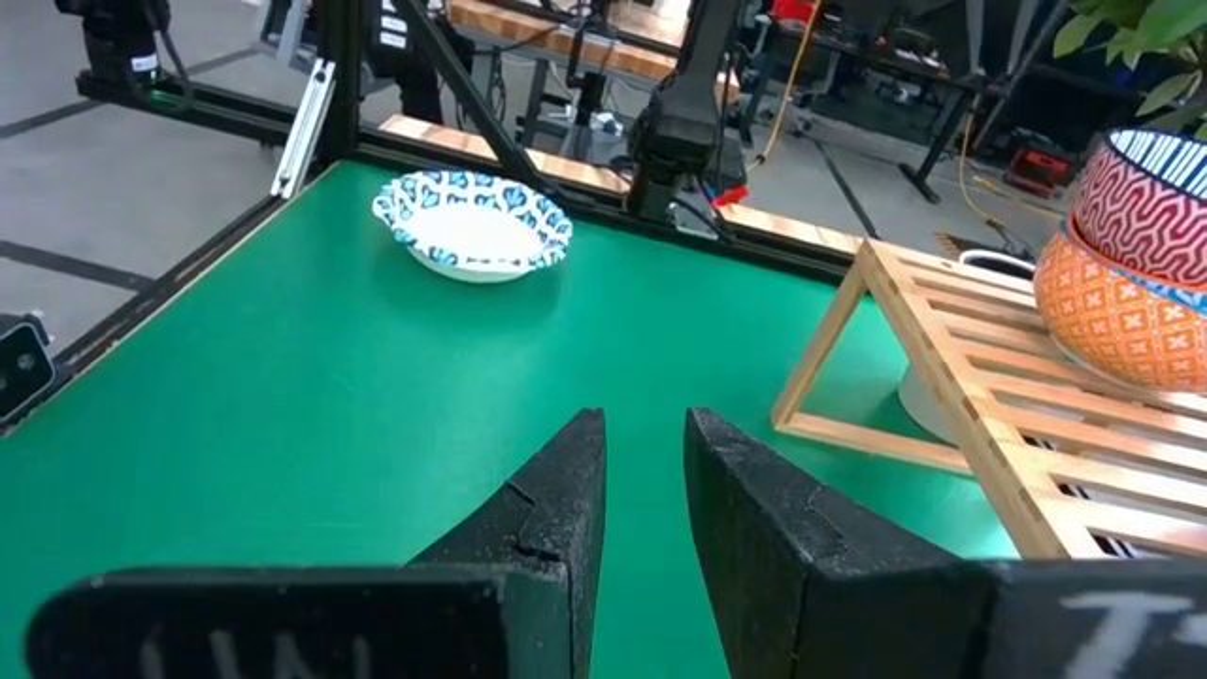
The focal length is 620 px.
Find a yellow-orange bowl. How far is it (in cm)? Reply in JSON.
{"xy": [1134, 336], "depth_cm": 29.6}
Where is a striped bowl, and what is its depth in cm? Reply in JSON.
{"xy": [1141, 195], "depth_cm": 28.3}
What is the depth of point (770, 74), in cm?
427.3
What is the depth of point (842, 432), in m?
0.501
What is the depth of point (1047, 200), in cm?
450.0
